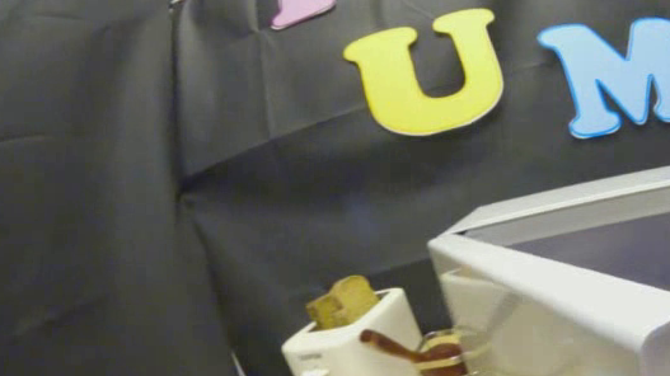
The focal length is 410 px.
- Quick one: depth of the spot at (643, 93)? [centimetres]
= 71
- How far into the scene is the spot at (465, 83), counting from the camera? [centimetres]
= 87
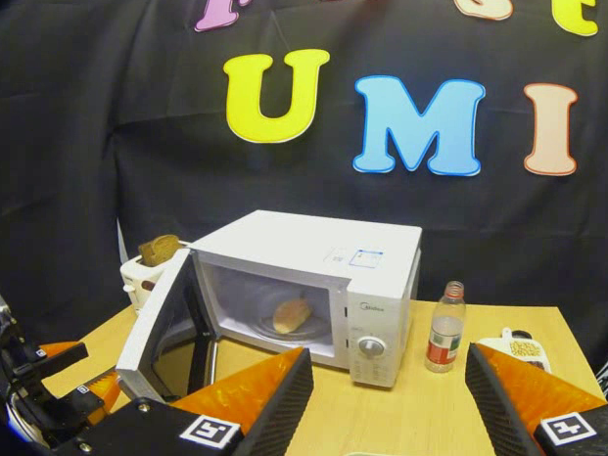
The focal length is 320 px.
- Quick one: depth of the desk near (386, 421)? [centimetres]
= 41
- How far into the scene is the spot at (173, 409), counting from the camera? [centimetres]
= 8
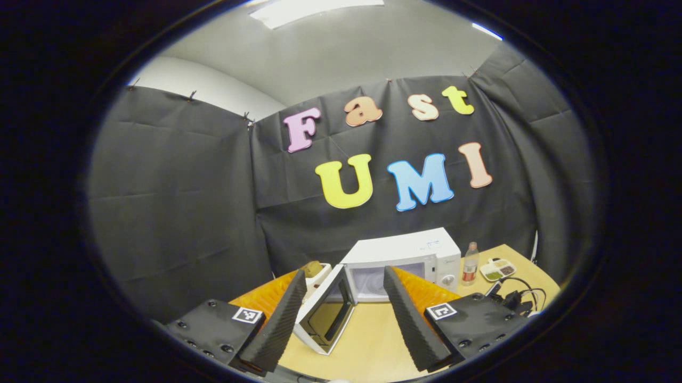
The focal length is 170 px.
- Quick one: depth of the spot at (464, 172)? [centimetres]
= 87
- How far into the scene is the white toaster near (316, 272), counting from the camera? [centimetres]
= 76
